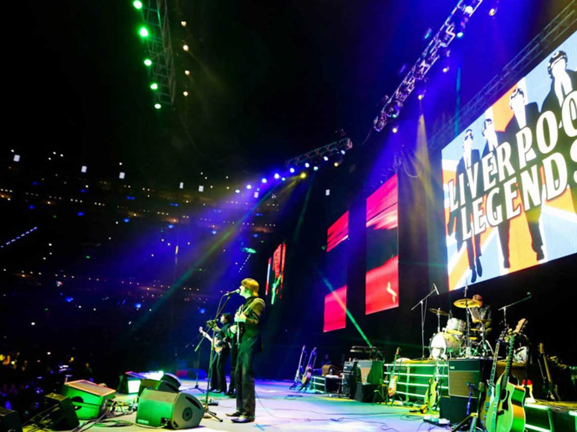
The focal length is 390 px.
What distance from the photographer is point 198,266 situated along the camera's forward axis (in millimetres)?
29422

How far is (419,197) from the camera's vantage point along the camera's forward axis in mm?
9625

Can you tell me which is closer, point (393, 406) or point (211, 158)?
point (393, 406)

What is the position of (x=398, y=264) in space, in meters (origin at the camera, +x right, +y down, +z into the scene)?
(2.63, 1.17, 9.40)

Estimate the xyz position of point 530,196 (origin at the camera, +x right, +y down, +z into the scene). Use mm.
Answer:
(3468, -279, 5598)

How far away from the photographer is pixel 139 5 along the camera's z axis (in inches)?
362

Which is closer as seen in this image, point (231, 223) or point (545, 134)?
point (545, 134)

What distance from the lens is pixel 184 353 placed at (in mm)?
19828

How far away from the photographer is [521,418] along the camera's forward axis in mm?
3133

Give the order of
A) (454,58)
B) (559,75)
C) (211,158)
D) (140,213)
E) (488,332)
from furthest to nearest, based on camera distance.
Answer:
(140,213) → (211,158) → (454,58) → (488,332) → (559,75)

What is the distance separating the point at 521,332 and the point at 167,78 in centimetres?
1100

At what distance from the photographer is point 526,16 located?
637cm

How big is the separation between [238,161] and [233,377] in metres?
13.1

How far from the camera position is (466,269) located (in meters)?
7.16

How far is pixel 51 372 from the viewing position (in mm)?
7801

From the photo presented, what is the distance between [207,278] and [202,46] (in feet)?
69.6

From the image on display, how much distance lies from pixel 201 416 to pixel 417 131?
845 cm

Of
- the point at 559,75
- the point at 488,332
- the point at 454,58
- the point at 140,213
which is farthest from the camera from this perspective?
the point at 140,213

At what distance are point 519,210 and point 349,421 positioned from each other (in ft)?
12.7

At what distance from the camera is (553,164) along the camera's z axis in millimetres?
5172

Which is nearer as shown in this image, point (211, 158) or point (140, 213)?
point (211, 158)

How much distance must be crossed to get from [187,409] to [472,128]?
22.4 ft

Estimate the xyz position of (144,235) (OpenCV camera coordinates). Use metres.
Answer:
(-9.68, 1.31, 26.28)
